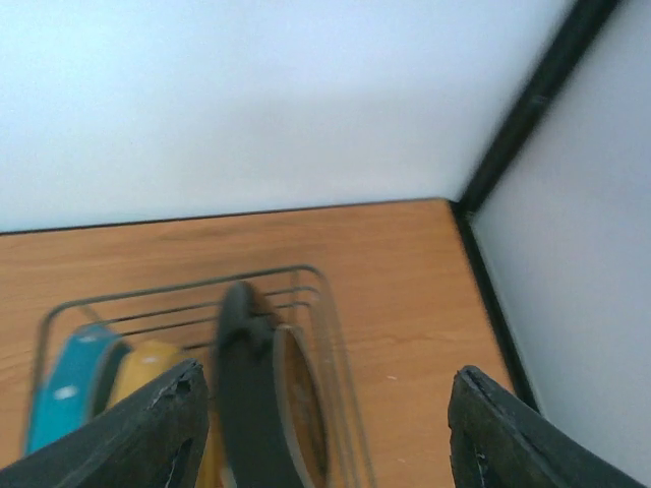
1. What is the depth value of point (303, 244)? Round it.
53cm
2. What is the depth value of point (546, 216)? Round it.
45cm
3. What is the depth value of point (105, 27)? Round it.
32cm
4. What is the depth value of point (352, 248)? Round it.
53cm
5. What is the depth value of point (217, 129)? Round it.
42cm
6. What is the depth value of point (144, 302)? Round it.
48cm
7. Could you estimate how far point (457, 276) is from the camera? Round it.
52cm
